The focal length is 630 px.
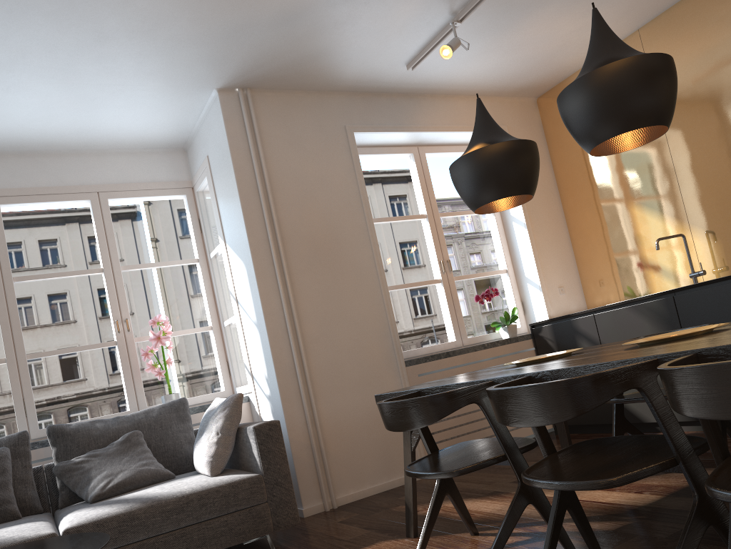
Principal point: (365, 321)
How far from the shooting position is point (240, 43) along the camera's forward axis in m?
3.63

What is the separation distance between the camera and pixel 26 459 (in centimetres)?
356

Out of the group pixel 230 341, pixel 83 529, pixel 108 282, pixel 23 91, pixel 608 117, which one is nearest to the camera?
pixel 608 117

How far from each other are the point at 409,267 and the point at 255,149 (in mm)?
49205

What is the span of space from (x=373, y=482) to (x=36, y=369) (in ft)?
183

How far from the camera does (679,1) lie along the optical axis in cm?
427

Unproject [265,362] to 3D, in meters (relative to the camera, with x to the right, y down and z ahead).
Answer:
(-0.65, 0.26, 4.10)

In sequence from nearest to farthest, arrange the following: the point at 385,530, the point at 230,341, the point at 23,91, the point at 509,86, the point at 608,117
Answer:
the point at 608,117 → the point at 385,530 → the point at 23,91 → the point at 509,86 → the point at 230,341

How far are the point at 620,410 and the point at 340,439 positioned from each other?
173 cm

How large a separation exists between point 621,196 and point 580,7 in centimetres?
147

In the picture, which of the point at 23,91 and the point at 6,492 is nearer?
the point at 6,492

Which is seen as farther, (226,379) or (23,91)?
(226,379)

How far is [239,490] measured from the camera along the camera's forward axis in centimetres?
317

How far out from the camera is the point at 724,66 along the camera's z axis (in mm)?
4087

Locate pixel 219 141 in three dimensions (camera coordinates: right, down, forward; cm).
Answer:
(-98, -120, 423)

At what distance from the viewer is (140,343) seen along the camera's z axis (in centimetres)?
5472

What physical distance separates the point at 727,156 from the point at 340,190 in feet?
8.44

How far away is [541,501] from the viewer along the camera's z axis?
7.43 ft

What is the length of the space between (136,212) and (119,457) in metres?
56.4

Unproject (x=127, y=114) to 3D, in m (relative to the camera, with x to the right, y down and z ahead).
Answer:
(-1.58, -1.37, 4.18)

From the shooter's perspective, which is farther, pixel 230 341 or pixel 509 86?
pixel 230 341

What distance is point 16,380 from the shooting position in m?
4.13

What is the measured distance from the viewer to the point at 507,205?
10.0 ft
